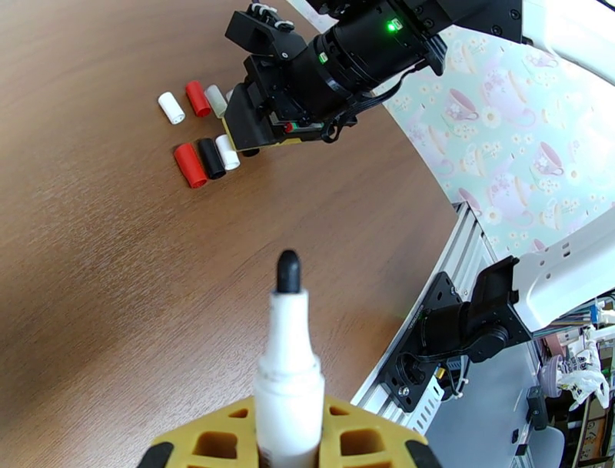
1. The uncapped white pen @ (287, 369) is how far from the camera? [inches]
Somewhere near 2.2in.
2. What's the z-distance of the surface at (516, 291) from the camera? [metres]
0.241m from the camera.
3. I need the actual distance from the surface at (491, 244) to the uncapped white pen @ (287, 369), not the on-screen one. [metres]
My estimate is 0.643m.
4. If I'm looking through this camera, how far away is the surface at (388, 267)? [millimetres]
I'd estimate 366mm.
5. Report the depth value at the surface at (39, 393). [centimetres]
I'd say 15.0cm.
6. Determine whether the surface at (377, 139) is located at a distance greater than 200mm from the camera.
Yep.
